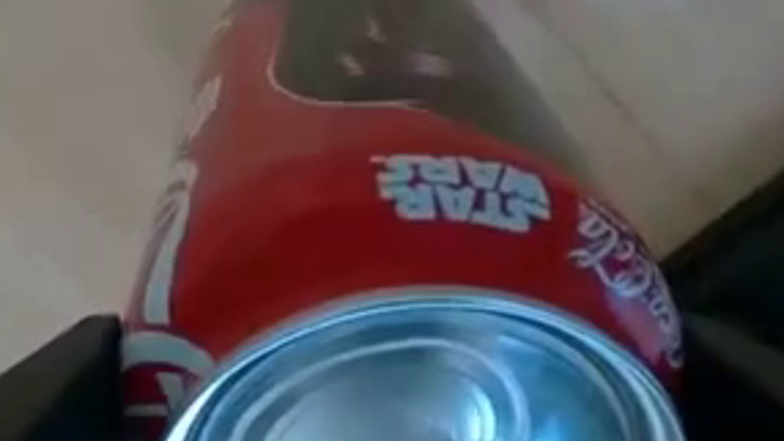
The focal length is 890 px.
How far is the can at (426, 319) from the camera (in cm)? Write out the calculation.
Actual size: about 5.5 cm
Endpoints: (127, 332), (675, 309)
Size in pixels = sqrt((675 - 127)^2 + (332 - 309)^2) = 548 px
Distance = focal length * actual size / size in pixels = 890 * 5.5 / 548 = 8.9 cm
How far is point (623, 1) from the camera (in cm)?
18.4
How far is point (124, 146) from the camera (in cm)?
19.8
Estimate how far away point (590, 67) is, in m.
0.191
